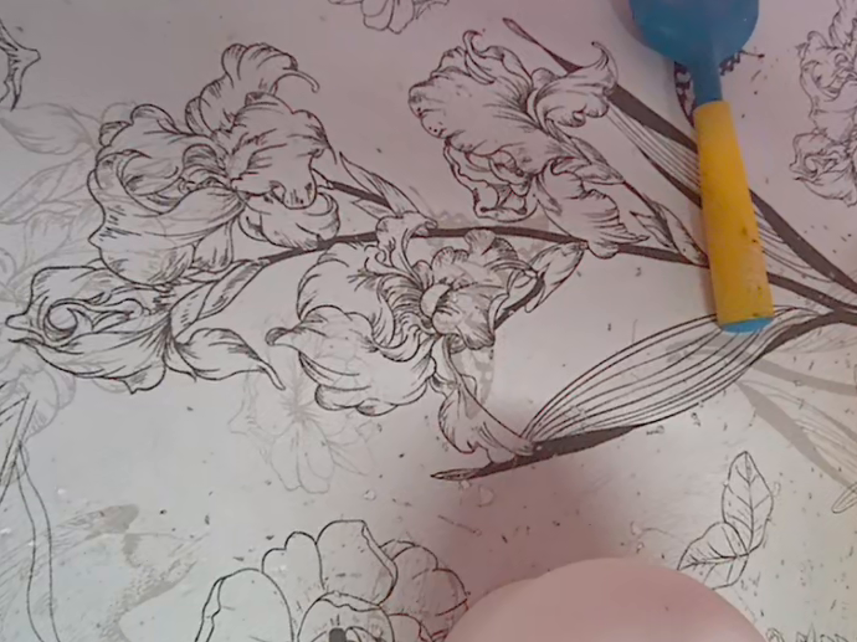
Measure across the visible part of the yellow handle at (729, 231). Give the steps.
Real size ≈ 10.3 cm
Opposite edges: (706, 103), (747, 328)
Size in the image = √((747 − 706)² + (328 − 103)²) = 229 px
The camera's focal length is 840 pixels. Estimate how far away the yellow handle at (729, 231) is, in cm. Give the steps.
Depth = focal length × real size / size in the image = 840 × 10.3 / 229 = 37.8 cm
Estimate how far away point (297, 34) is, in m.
0.341
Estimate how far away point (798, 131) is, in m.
0.446
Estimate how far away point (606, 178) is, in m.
0.389
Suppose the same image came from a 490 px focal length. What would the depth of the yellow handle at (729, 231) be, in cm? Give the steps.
Depth = focal length × real size / size in the image = 490 × 10.3 / 229 = 22.0 cm
